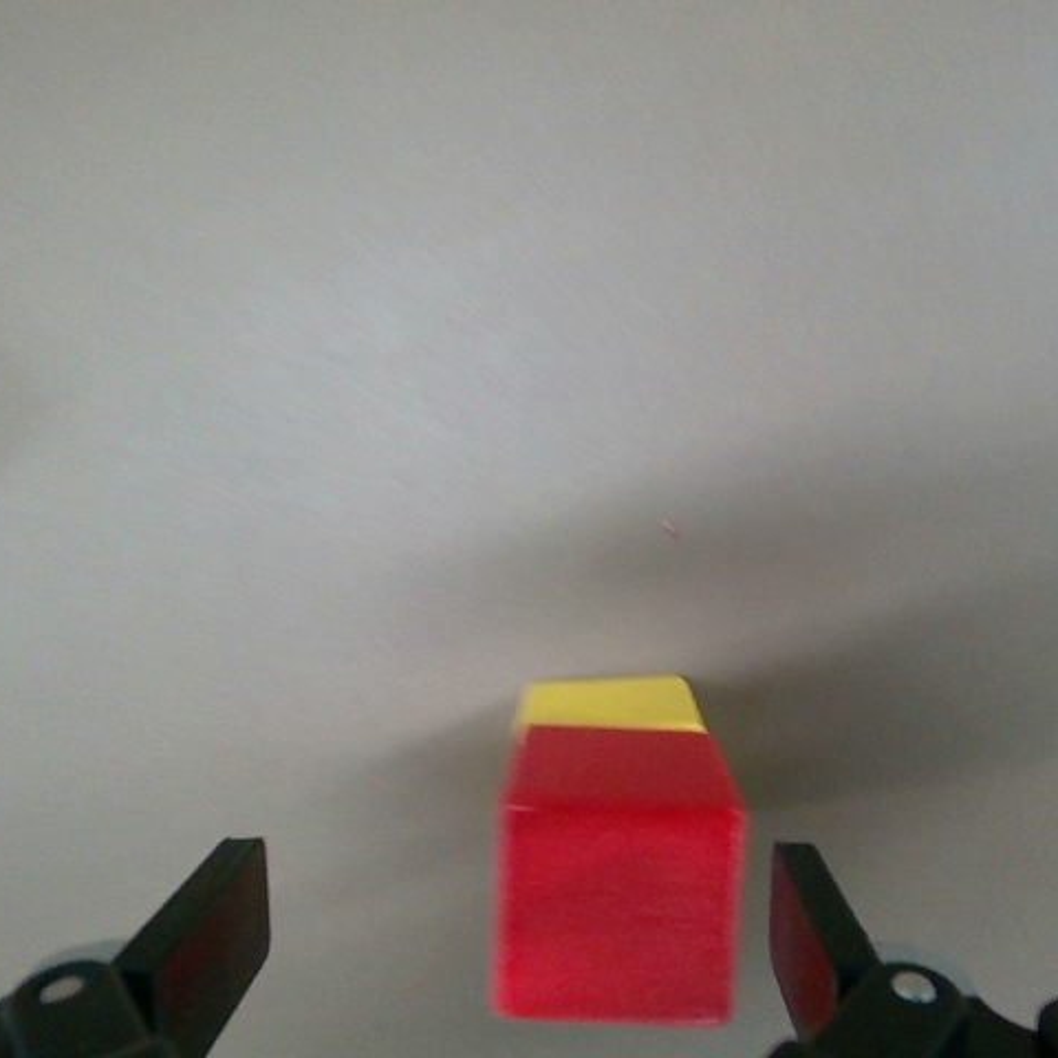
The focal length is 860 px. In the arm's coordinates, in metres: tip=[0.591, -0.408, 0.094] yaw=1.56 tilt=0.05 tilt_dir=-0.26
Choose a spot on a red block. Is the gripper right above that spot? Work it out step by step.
Red block: pixel (618, 893)
Where the gripper would land: (523, 852)
Error right in the picture ≈ 0.019 m
Error up in the picture ≈ -0.009 m
Picture right, in the arm's axes = (cos(yaw), sin(yaw)) = (cos(1.56), sin(1.56)) = (0.011, 1.000)
Picture up, in the arm's axes = (-sin(yaw), cos(yaw)) = (-1.000, 0.011)
Move = error right × picture right + error up × picture up = 0.019 × (0.011, 1.000) + (-0.009) × (-1.000, 0.011) = (0.009, 0.019) m
Target = tip + move = (0.591, -0.408) + (0.009, 0.019) = (0.600, -0.389) m
Length of the move = √(0.009² + 0.019²) = 0.021 m
Lined up (within 0.02 m)? 0.021 ≥ 0.02, so no
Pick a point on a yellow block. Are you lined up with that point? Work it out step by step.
Yellow block: pixel (611, 702)
Where the gripper would land: (523, 852)
Error right in the picture ≈ 0.020 m
Error up in the picture ≈ 0.003 m
Picture right, in the arm's axes = (cos(yaw), sin(yaw)) = (cos(1.56), sin(1.56)) = (0.011, 1.000)
Picture up, in the arm's axes = (-sin(yaw), cos(yaw)) = (-1.000, 0.011)
Move = error right × picture right + error up × picture up = 0.020 × (0.011, 1.000) + 0.003 × (-1.000, 0.011) = (-0.003, 0.020) m
Target = tip + move = (0.591, -0.408) + (-0.003, 0.020) = (0.588, -0.388) m
Length of the move = √((-0.003)² + 0.020²) = 0.02022 m
Lined up (within 0.02 m)? 0.02022 ≥ 0.02, so no
